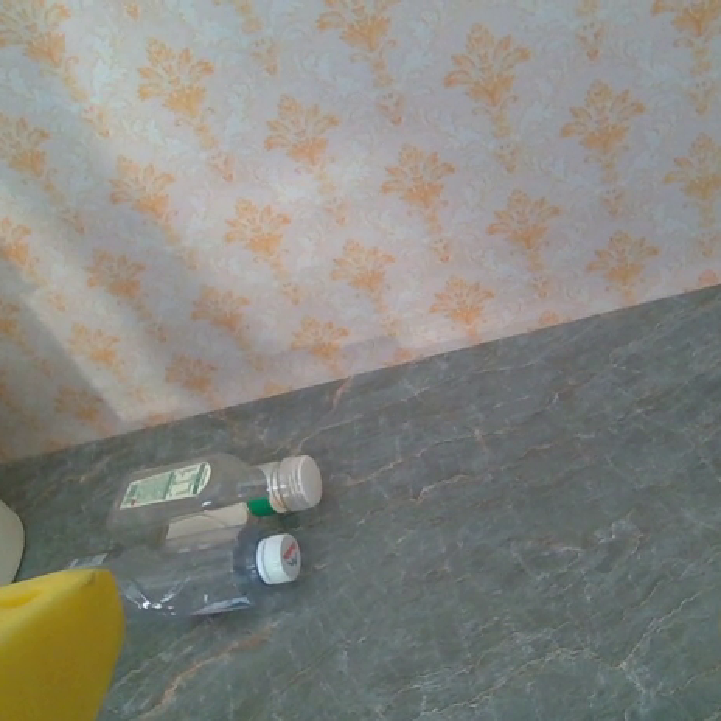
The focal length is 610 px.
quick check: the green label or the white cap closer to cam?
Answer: The white cap
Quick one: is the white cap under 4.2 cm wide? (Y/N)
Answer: Y
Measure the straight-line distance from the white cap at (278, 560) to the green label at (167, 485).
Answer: 12.4 cm
